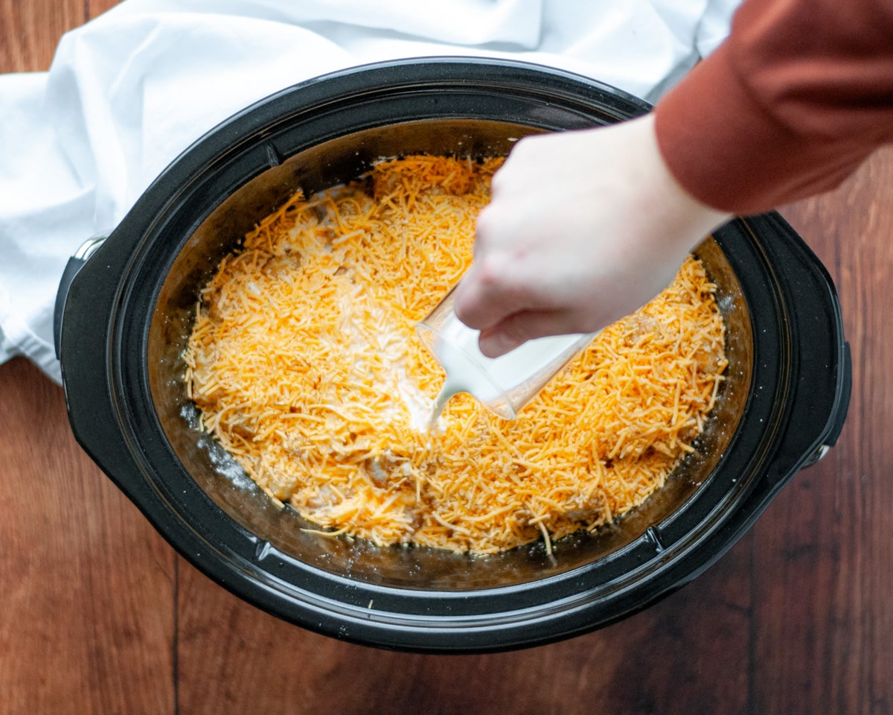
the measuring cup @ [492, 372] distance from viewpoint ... 51.6 cm.
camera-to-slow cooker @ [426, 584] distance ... 53.7 cm.
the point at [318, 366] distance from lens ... 55.4 cm.
